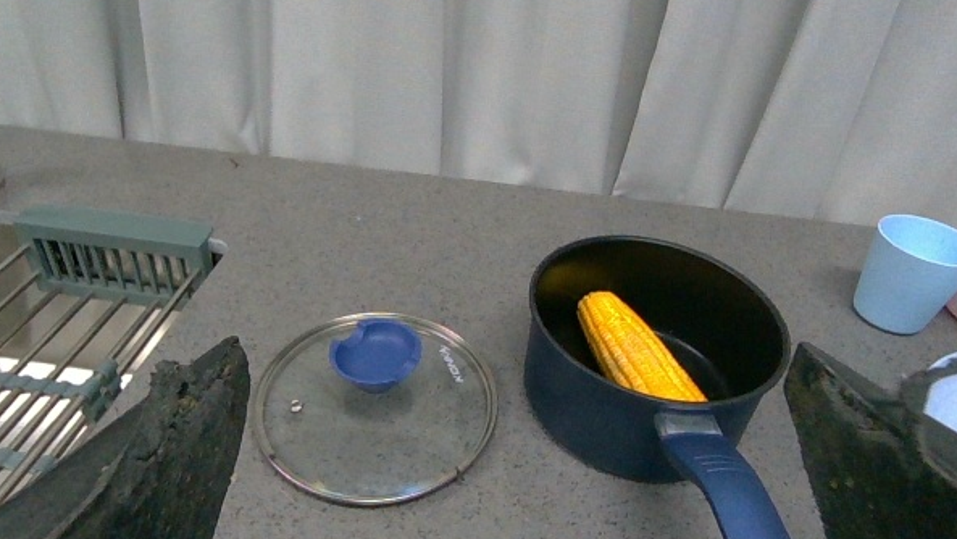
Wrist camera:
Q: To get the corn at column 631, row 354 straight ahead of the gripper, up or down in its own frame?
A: down
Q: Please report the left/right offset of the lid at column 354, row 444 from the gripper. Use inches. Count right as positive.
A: -2.9
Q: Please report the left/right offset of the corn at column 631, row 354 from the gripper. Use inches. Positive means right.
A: +4.3
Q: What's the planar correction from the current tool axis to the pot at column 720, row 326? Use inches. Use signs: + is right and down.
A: +7.4, +8.9
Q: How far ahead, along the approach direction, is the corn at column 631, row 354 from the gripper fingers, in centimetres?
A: 25.4
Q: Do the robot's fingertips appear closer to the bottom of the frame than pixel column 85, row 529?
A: no
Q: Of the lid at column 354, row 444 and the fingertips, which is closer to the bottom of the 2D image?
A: the lid at column 354, row 444
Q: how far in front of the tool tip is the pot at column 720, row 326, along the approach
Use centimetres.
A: 30.3
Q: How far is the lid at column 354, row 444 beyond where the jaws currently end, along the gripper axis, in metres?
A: 0.221
